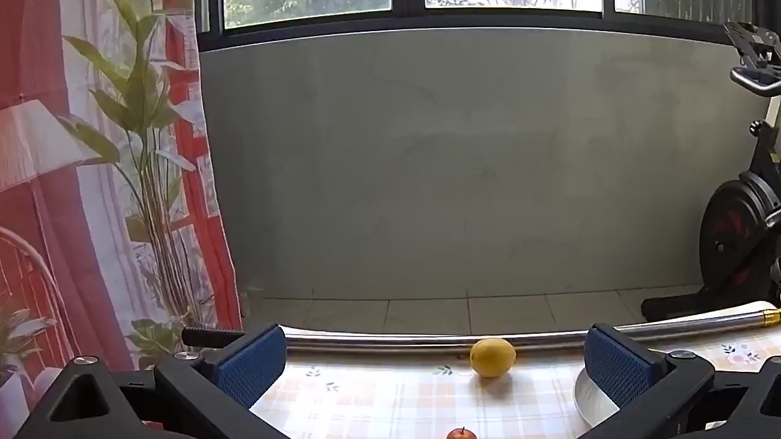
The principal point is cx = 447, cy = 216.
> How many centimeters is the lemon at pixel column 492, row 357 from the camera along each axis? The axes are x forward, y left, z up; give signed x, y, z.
58.8, -7.7, -18.2
